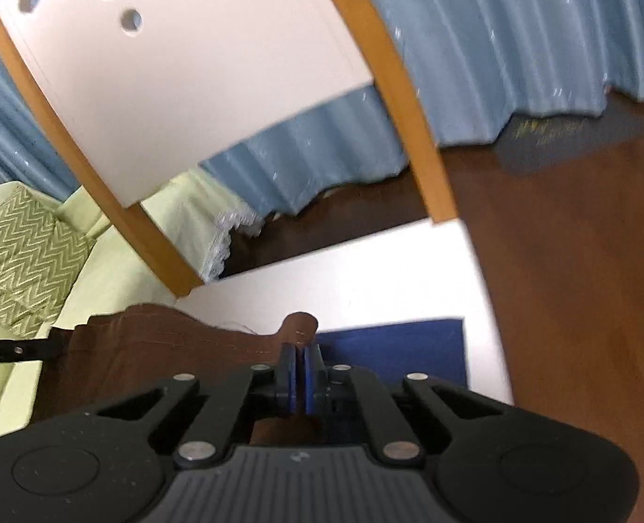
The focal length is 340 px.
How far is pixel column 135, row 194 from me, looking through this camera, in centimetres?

37.7 cm

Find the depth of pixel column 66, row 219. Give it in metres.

0.992 m

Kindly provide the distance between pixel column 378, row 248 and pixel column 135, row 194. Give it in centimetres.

29.2 cm

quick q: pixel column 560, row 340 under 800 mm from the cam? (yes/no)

Yes

